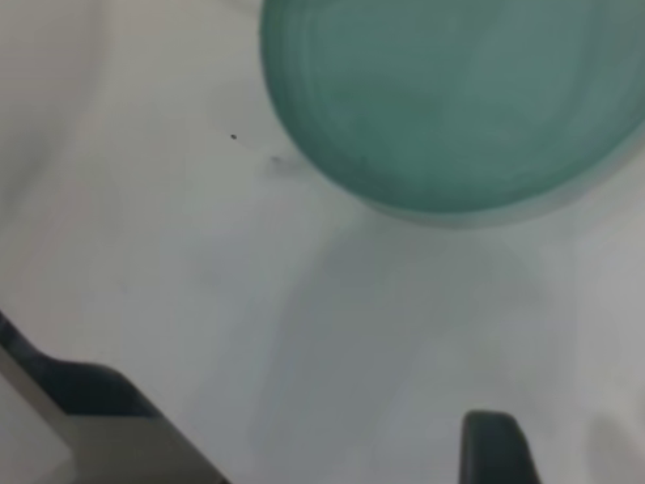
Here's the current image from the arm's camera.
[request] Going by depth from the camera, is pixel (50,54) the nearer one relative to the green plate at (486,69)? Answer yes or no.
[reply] no
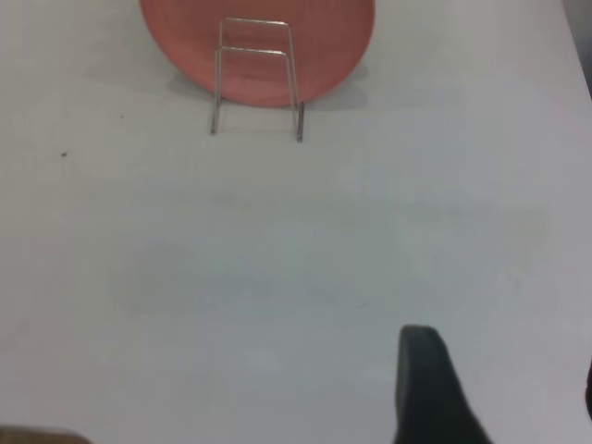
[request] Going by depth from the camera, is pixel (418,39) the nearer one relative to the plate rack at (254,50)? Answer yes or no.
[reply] no
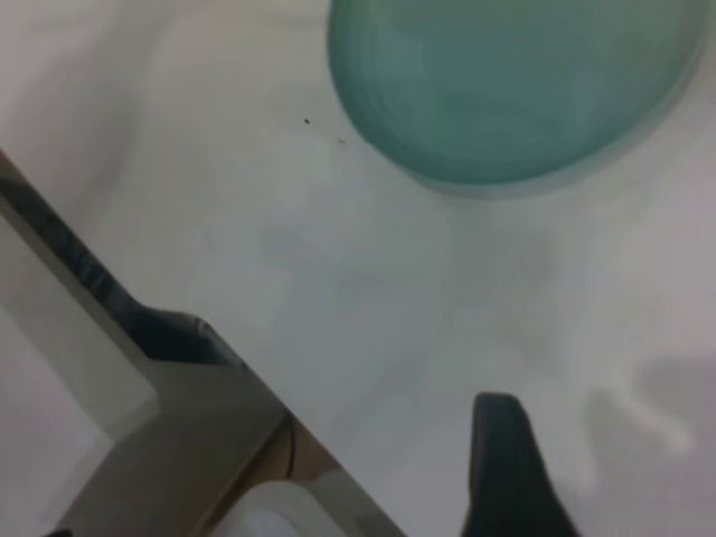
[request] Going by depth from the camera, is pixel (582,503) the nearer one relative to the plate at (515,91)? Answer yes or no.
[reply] yes
